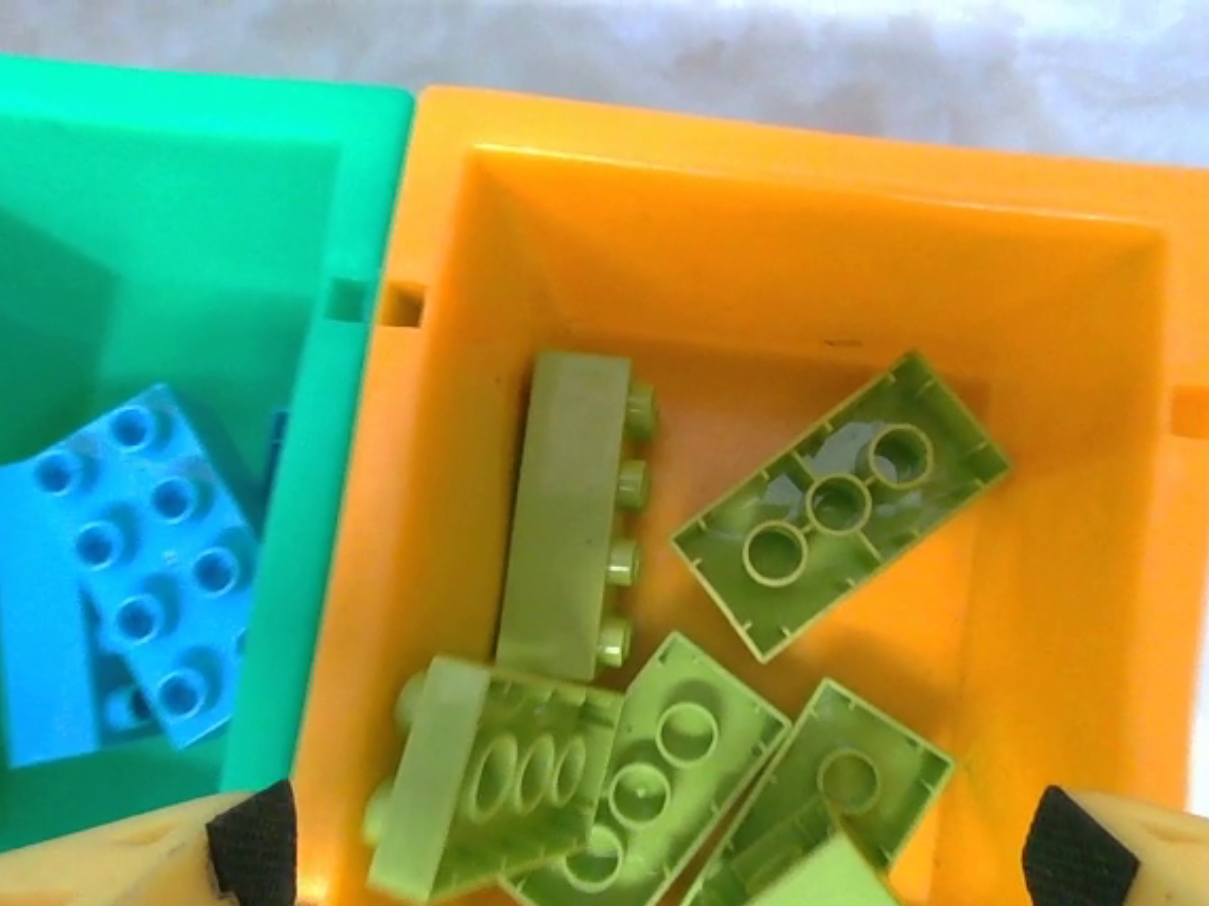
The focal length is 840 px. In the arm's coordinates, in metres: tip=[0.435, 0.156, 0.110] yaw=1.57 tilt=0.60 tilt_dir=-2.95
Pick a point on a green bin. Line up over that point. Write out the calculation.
Green bin: at (166, 170)
Spot straight below the gripper: (707, 738)
Gap right in the picture ≈ -0.095 m
Gap up in the picture ≈ 0.107 m
Picture right, in the arm's axes = (cos(yaw), sin(yaw)) = (cos(1.57), sin(1.57)) = (0.001, 1.000)
Picture up, in the arm's axes = (-sin(yaw), cos(yaw)) = (-1.000, 0.001)
Move = gap right × picture right + gap up × picture up = -0.095 × (0.001, 1.000) + 0.107 × (-1.000, 0.001) = (-0.107, -0.095) m
Goal = tip + move = (0.435, 0.156) + (-0.107, -0.095) = (0.328, 0.061) m
Length of the move = √((-0.107)² + (-0.095)²) = 0.143 m
Lined up before the move (within 0.02 m)? 0.143 ≥ 0.02, so no
